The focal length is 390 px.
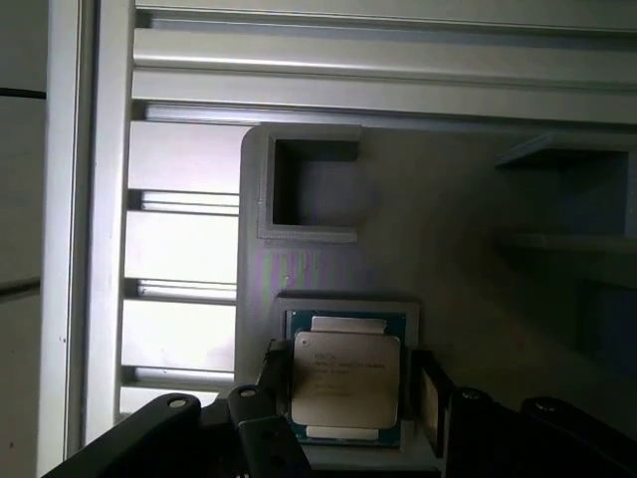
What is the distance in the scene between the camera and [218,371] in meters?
0.18

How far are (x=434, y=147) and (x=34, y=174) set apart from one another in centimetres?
116.6

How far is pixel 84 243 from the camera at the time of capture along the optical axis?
177 mm

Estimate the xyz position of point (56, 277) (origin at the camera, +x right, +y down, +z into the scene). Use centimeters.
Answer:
(-11.8, 1.5, 17.4)

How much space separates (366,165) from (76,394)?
0.547 feet

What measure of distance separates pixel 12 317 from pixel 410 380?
1.22 m

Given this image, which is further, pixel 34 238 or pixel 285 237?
pixel 34 238

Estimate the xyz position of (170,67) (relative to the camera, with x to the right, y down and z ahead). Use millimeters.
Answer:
(-66, -78, 173)

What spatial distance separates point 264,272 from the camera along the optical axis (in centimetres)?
16.6

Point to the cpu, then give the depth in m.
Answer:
(345, 383), 0.155 m

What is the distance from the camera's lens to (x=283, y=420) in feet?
0.30

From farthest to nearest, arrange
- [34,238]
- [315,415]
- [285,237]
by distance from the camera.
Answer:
1. [34,238]
2. [315,415]
3. [285,237]

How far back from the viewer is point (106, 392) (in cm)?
17.7

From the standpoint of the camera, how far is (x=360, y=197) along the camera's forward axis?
165 mm

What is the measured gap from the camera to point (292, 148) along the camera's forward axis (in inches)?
5.64

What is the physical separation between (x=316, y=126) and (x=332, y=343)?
0.08 meters

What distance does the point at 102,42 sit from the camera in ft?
0.56

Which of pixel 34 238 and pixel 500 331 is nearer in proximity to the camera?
pixel 500 331

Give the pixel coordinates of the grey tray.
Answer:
(329, 249)
